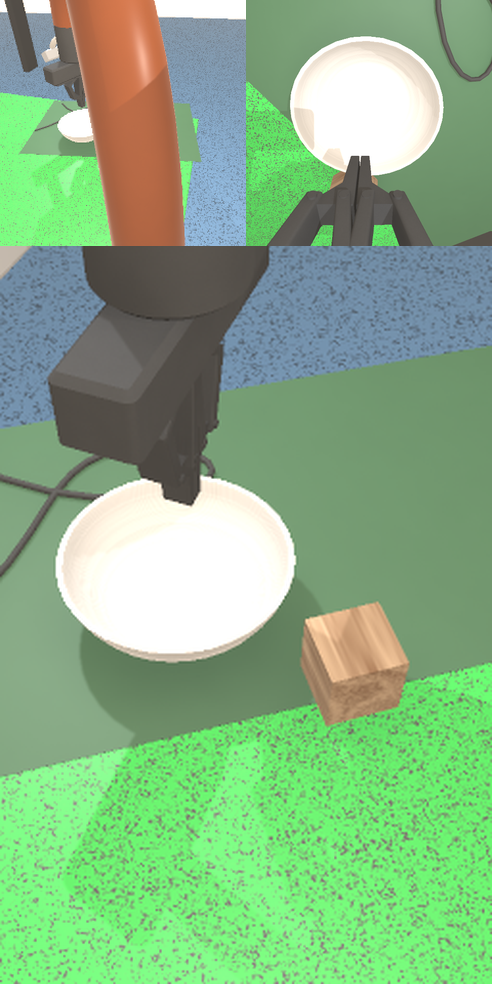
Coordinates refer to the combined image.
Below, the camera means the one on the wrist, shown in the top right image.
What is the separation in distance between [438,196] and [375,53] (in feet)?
0.71

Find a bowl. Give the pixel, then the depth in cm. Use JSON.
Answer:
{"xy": [366, 104], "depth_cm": 20.8}

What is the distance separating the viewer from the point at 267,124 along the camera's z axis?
0.747 ft

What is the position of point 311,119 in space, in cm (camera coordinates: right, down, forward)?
(-5.6, -0.4, 19.3)

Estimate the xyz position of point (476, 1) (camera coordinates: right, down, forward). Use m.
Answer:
(0.092, -0.105, 0.164)

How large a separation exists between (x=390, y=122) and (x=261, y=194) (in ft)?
0.69

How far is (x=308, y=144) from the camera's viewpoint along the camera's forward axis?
188mm

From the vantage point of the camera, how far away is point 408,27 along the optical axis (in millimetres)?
176

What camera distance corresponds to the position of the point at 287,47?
18.7 cm

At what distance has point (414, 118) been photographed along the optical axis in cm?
20.0

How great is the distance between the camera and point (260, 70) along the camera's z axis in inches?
7.81

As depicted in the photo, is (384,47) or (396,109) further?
(396,109)

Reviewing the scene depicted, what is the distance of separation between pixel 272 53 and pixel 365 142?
128mm

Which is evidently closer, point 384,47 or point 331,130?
point 384,47

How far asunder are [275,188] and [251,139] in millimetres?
79

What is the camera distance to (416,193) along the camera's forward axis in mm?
274

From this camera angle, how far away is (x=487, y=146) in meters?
0.23
